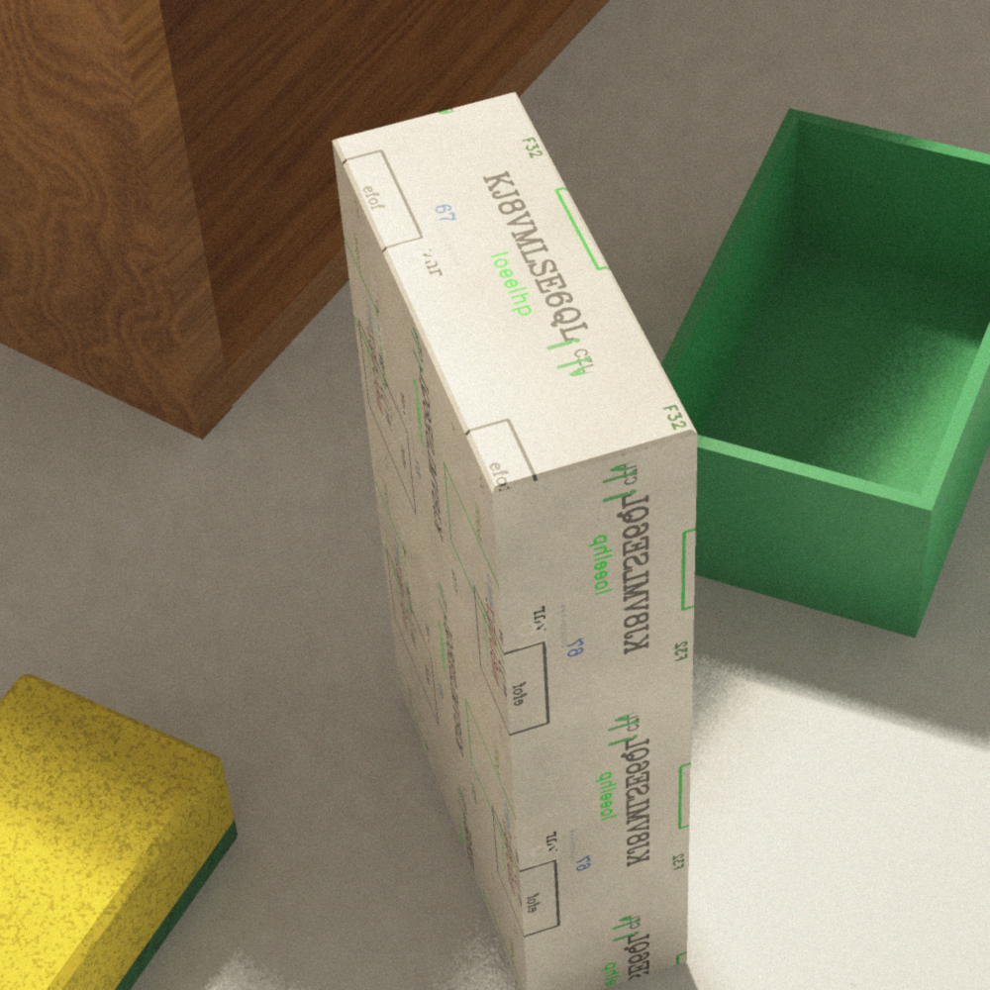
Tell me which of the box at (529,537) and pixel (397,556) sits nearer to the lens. box at (529,537)
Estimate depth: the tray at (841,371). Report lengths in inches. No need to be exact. 27
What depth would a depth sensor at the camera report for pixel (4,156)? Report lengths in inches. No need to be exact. 26
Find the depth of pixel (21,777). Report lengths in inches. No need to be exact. 23
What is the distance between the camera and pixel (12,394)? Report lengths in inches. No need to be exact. 28
